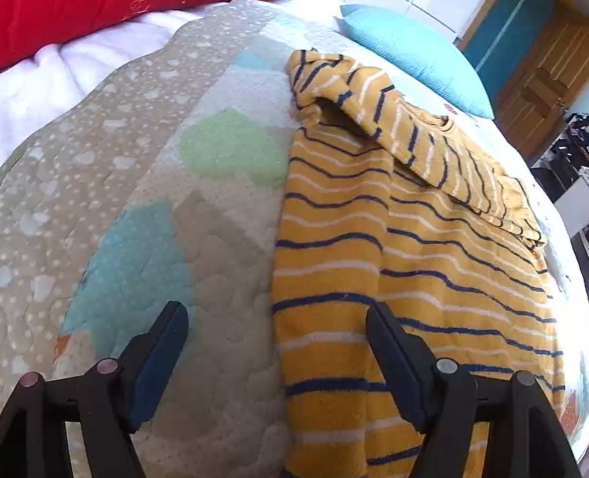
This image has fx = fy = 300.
**Question:** Going by depth from the camera, is pixel (37,100) the nearer one relative to pixel (345,307)?
**Answer:** No

**Question:** what is distance between pixel (274,48) and pixel (71,142)
Answer in mm.
**Answer:** 314

**Question:** Give the 3D distance separating pixel (483,147) and pixel (37,100). Answer in mm.
**Answer:** 678

**Question:** I'm trying to tell which is farther from the camera, pixel (483,147) or pixel (71,142).
**Answer:** pixel (483,147)

**Question:** Out of pixel (274,48) and pixel (524,168), which is closer in?
**Answer:** pixel (274,48)

**Question:** How far do you reckon pixel (89,39) is from pixel (345,307), in mm?
**Answer:** 384

**Question:** How far is pixel (89,39) from me, looking through this camera, in mm?
**Answer:** 225

